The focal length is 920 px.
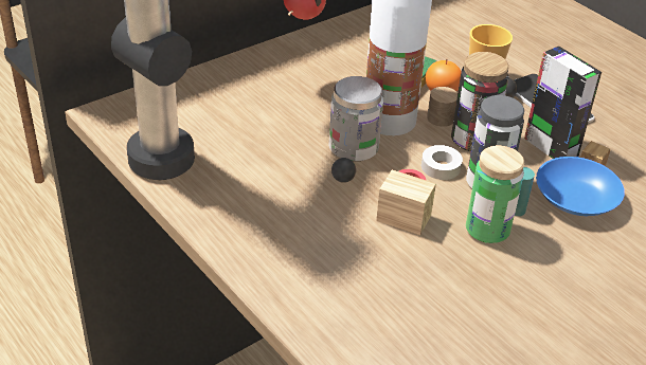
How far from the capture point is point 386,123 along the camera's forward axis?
1452 millimetres

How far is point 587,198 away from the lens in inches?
53.56

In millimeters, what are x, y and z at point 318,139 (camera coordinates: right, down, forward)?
(-7, -69, 1452)

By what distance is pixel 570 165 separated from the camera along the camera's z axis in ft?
4.58

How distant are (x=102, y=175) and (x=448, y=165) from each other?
2.167 feet

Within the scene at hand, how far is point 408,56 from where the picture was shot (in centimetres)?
137.3

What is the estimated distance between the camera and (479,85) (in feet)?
4.46

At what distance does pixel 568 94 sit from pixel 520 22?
0.44 meters

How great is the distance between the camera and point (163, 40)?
1220mm

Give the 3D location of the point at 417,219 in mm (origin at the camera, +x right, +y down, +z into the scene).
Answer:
(132, 52, 1274)

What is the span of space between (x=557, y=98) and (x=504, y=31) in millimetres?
225

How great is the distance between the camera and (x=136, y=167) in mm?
1354

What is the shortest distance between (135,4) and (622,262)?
74.4 cm

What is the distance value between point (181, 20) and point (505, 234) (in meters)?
0.69

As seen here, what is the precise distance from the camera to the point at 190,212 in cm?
131.0

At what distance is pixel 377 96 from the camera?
1.35m

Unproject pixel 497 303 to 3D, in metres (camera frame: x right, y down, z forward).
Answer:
(0.228, 0.158, 1.197)
